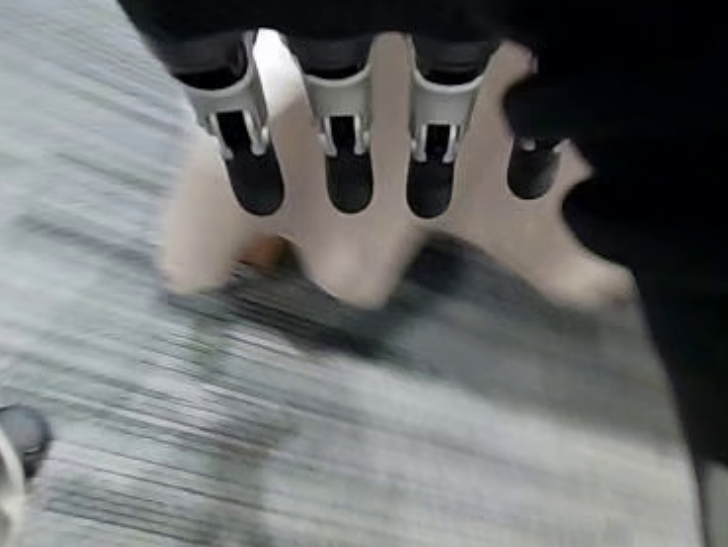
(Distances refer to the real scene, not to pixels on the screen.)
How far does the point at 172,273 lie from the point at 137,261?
3.6 centimetres

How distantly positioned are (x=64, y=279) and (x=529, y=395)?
1.633ft

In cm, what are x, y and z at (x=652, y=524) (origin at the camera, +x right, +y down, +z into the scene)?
(34.1, 29.5, 71.4)

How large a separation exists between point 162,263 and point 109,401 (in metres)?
0.133

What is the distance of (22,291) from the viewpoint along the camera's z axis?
1.770 feet

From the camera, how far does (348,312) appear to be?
63.0 centimetres

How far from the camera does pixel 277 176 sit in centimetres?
16.9

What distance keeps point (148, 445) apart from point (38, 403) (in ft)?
0.332

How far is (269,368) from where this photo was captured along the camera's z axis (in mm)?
599

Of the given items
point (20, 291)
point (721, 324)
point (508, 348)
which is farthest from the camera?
point (508, 348)

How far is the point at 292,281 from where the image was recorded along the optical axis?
0.614 metres

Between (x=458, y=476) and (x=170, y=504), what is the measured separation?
290 mm

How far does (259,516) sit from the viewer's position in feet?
1.908

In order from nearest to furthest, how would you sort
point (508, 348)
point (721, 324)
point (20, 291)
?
1. point (721, 324)
2. point (20, 291)
3. point (508, 348)

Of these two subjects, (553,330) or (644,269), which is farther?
(553,330)

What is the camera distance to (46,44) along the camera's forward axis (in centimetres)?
56.5

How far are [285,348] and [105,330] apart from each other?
16.7 centimetres

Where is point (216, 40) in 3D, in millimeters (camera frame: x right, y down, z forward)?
(-26, -41, 103)

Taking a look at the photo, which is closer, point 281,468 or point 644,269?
point 644,269

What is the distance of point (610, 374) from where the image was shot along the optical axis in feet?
2.374

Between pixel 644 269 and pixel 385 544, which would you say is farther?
pixel 385 544

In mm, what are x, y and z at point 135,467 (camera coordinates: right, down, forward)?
(-207, 175, 554)

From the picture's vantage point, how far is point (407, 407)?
63.7 cm
